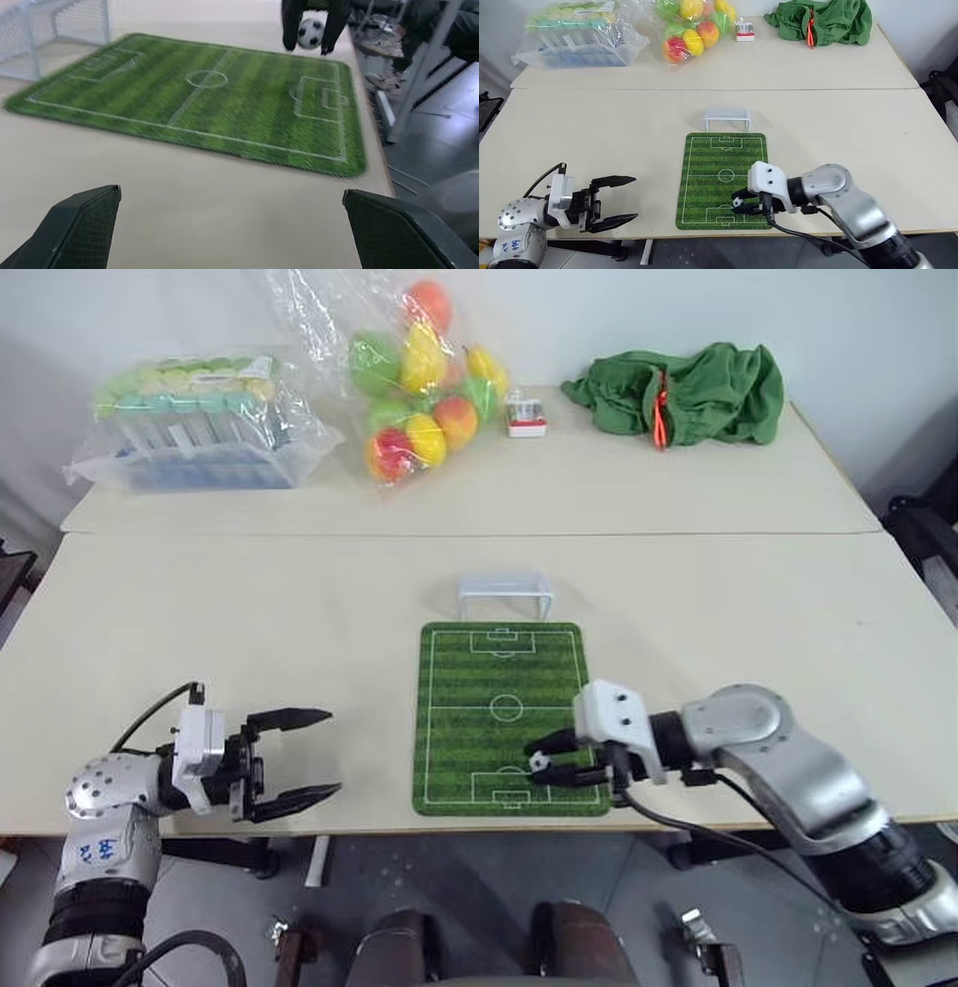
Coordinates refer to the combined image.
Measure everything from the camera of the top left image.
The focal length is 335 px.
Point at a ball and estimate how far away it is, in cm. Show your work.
Position in the image: (310, 33)
Edges: (299, 31), (322, 35)
Apparent size = sqrt((322 - 299)^2 + (35 - 31)^2) = 23 px
Actual size ≈ 2.0 cm
Distance from the camera = focal length * actual size / apparent size = 335 * 2.0 / 23 = 29.1 cm
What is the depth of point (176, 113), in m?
0.223
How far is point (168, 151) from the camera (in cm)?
18.8
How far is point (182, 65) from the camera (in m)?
0.297
